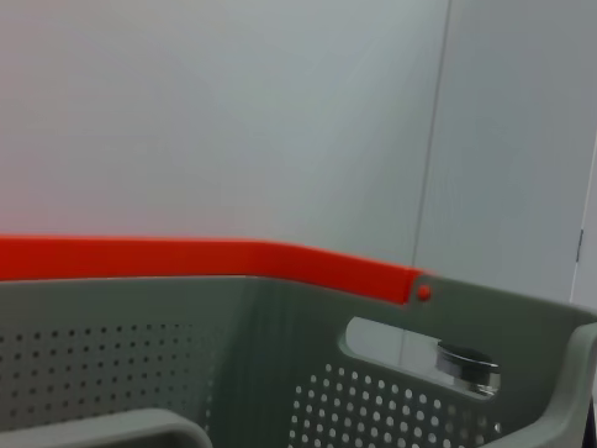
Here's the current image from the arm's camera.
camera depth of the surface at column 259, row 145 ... 532 mm.
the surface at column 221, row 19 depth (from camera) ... 492 mm.
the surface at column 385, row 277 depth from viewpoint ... 471 mm.
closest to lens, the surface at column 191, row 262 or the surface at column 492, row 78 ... The surface at column 191, row 262.
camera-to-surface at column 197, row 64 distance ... 485 mm.
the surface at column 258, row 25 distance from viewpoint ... 514 mm.
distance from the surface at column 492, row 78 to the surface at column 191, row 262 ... 393 mm.
